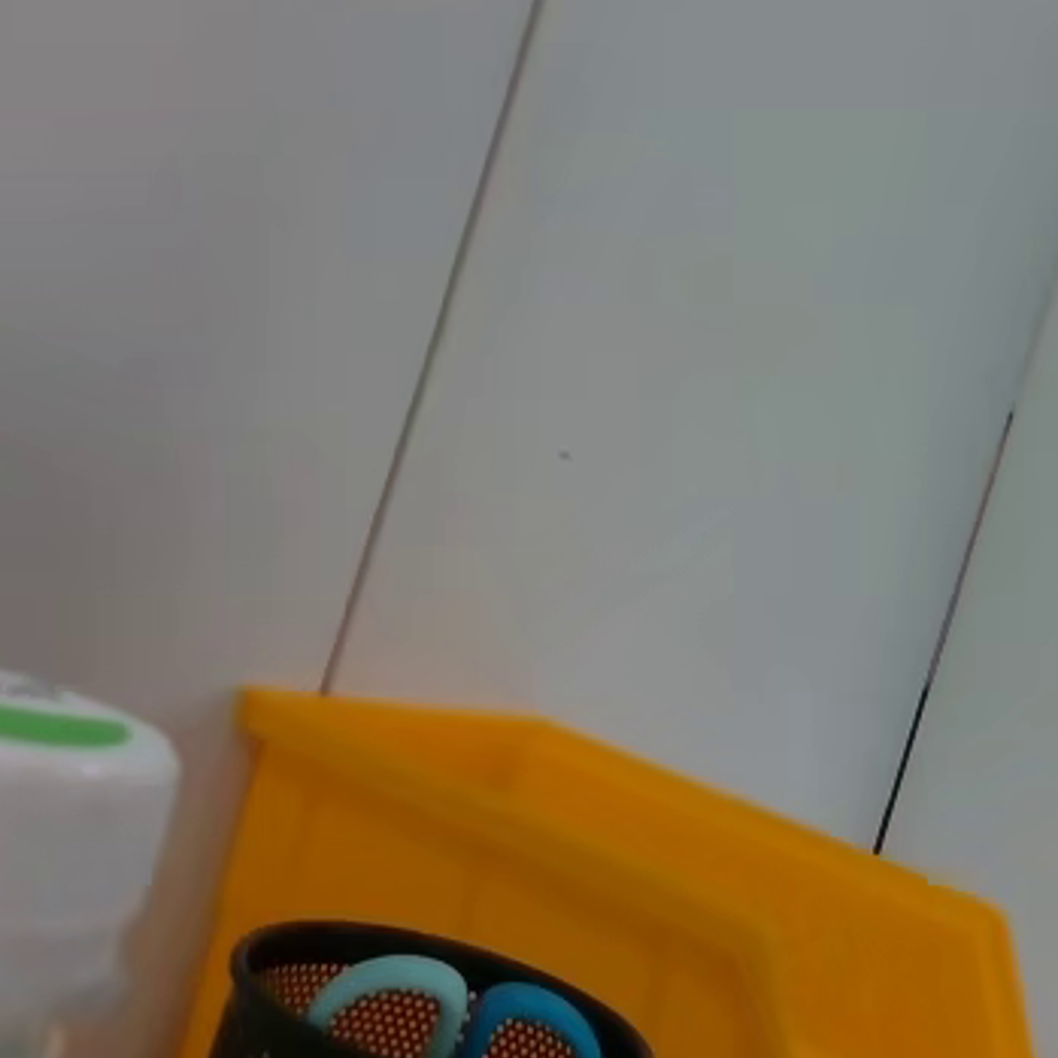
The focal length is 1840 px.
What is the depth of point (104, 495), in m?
0.470
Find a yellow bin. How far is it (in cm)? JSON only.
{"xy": [826, 1001], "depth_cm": 55.3}
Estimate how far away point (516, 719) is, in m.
0.623
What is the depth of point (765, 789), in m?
0.795
